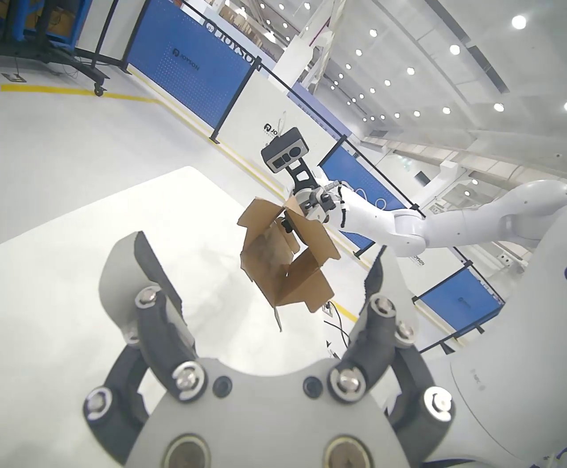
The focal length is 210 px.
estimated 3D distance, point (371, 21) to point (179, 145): 15.2 feet
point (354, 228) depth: 1.7 feet
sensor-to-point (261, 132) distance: 9.6 feet
